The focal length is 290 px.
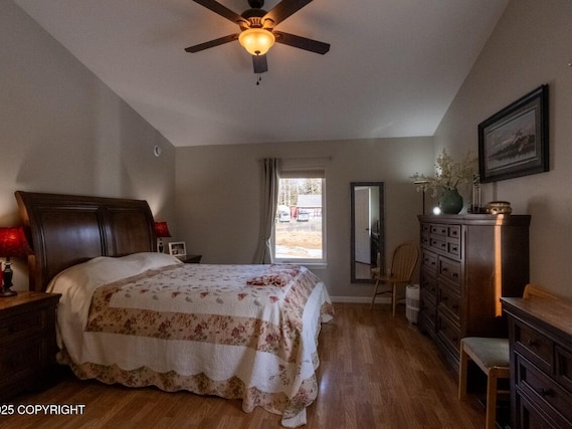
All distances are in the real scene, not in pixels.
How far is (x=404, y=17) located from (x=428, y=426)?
9.86 ft

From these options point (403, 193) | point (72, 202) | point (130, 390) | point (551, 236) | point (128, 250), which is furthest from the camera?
point (403, 193)

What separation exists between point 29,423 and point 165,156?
352 centimetres

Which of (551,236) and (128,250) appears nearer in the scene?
(551,236)

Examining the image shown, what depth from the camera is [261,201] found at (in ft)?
15.1

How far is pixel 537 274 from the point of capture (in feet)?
6.49

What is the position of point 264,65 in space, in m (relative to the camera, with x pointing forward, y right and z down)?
(2.49, -0.17, -1.25)

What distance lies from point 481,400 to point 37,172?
13.3 feet

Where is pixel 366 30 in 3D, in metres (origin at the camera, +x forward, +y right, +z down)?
(2.53, 0.70, -1.60)

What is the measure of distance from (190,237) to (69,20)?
3057 mm

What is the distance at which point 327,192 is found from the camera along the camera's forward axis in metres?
4.47

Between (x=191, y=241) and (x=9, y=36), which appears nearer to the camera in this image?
(x=9, y=36)

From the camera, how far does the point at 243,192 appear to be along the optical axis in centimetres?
470

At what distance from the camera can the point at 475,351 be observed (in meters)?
1.87

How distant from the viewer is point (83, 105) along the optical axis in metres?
3.21

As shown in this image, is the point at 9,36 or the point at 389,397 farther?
the point at 9,36

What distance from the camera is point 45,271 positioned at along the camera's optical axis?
2.59m

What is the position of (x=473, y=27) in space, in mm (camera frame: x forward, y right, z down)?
(2477, 1629, -1618)

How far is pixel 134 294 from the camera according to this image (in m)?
2.40

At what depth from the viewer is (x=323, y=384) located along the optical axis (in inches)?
89.7

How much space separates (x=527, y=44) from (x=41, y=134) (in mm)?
4083

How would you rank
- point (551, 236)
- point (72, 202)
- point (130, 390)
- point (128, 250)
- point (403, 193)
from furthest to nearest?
point (403, 193) → point (128, 250) → point (72, 202) → point (130, 390) → point (551, 236)

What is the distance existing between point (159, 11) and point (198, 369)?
282 centimetres
